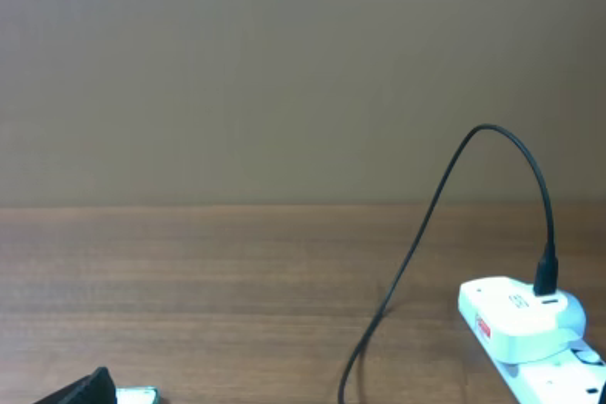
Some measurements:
Which way is the phone from the gripper, left or right? Format: JSON
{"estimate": "left"}

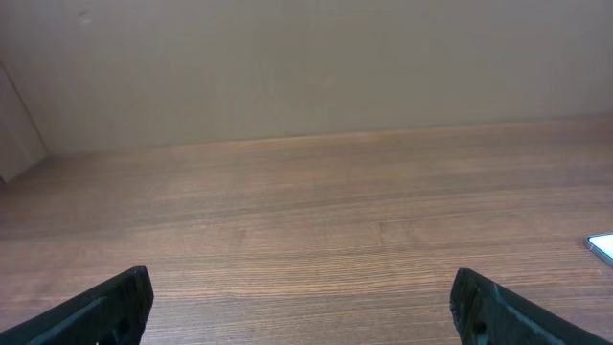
Which way is the phone from the gripper, left or right? Format: JSON
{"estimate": "right"}

